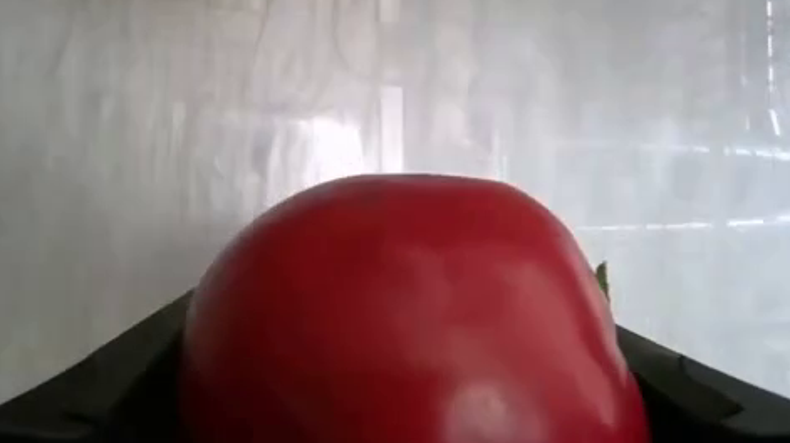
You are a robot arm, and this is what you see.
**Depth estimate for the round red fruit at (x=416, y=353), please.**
59 millimeters

